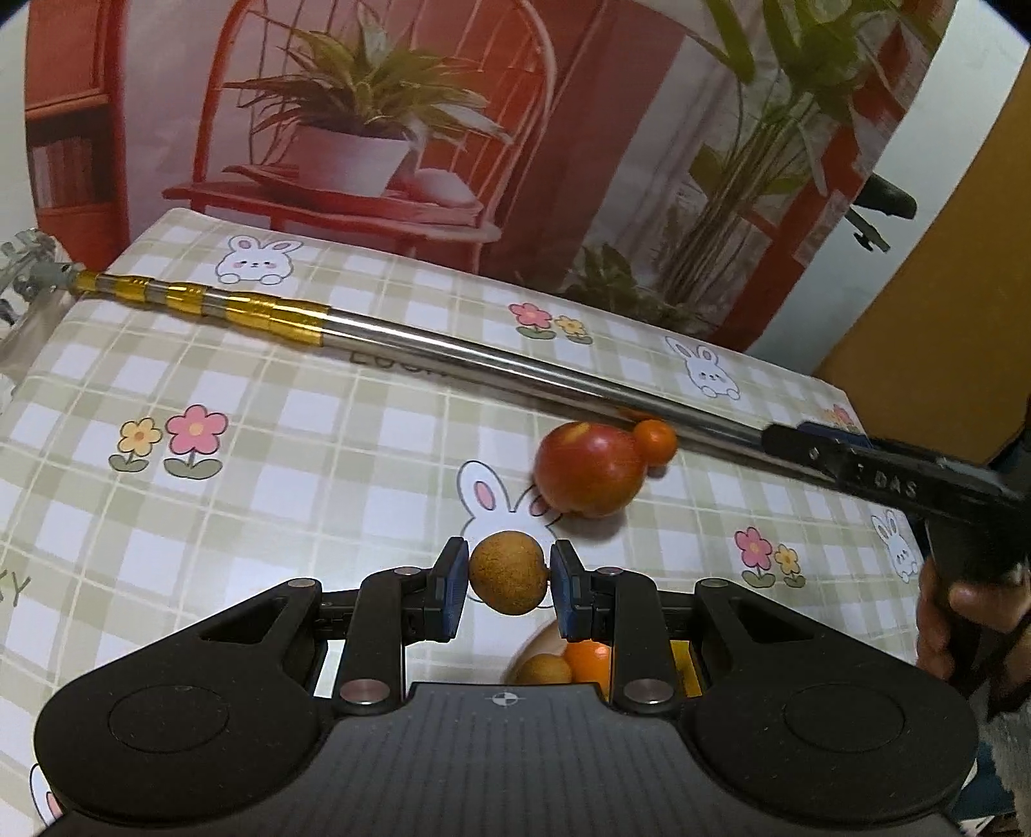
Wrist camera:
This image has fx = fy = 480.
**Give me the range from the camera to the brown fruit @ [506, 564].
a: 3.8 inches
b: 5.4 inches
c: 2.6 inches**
b

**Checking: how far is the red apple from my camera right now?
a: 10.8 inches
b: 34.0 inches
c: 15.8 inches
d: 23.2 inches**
a

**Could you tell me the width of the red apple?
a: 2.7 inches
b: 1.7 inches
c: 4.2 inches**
a

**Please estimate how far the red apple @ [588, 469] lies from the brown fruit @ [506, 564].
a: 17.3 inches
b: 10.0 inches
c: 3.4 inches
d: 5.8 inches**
d

